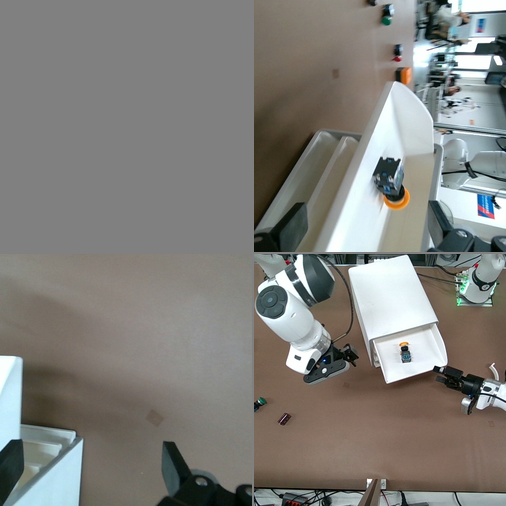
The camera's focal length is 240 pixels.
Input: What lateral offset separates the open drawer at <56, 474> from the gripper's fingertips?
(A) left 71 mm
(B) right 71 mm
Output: A
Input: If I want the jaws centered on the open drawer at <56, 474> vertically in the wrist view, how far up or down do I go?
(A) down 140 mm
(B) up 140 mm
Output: A
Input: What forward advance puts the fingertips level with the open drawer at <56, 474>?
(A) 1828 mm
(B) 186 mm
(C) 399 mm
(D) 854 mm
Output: B
